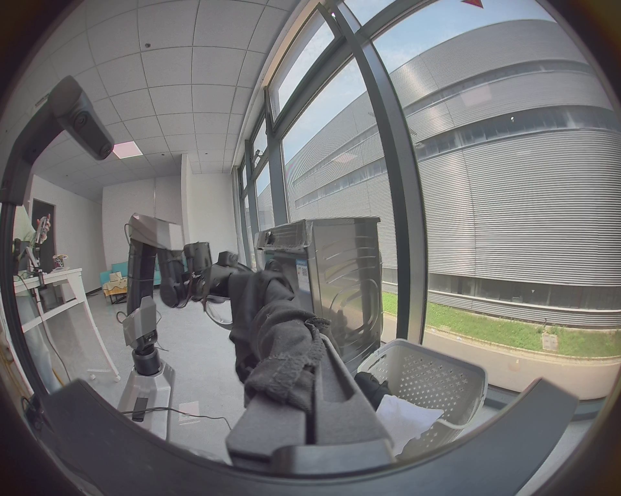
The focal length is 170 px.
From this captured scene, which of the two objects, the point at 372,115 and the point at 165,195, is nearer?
the point at 372,115

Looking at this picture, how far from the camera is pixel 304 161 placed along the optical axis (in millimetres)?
1572

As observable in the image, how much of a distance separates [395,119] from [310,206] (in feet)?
3.41

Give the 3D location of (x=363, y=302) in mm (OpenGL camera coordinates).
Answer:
(232, -243, -706)

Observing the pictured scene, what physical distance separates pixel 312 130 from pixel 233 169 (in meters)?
4.21

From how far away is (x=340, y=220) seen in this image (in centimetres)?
61.9

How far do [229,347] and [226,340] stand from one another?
0.404 ft

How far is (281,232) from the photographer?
69.1 cm

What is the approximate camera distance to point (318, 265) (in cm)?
57.2

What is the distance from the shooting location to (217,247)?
4656mm

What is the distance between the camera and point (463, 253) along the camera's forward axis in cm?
60.4

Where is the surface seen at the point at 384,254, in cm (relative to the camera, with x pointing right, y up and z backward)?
(42.5, -3.9, -91.7)

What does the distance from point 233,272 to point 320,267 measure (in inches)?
13.41

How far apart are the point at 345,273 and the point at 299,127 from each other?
1.75 m

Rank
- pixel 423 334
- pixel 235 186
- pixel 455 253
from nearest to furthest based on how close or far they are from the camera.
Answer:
pixel 455 253, pixel 423 334, pixel 235 186

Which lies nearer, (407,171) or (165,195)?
(407,171)

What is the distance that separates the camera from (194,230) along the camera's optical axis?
4.11 metres

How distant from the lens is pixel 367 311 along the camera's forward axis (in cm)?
72.5

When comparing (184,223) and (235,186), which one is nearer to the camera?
(184,223)

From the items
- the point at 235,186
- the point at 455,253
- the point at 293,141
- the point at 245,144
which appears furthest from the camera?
the point at 235,186

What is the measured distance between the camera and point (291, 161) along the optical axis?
1.82 metres

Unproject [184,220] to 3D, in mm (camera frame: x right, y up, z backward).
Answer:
(-3036, 653, -3410)

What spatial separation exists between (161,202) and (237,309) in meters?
5.84
